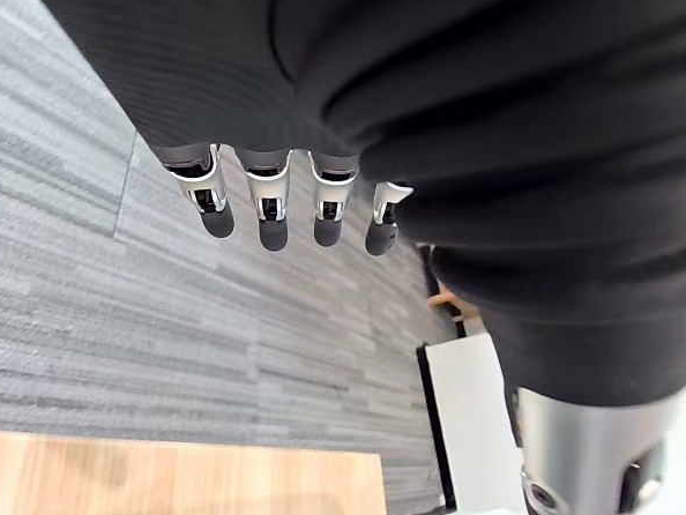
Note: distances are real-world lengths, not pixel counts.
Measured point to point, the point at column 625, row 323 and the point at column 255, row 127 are 9 cm apart.
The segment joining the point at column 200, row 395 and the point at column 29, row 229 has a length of 47 cm.
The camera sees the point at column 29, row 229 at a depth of 65 cm.
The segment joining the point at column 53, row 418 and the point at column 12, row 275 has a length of 26 cm.
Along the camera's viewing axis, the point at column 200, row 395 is 79 cm out.
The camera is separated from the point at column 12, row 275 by 61 cm.
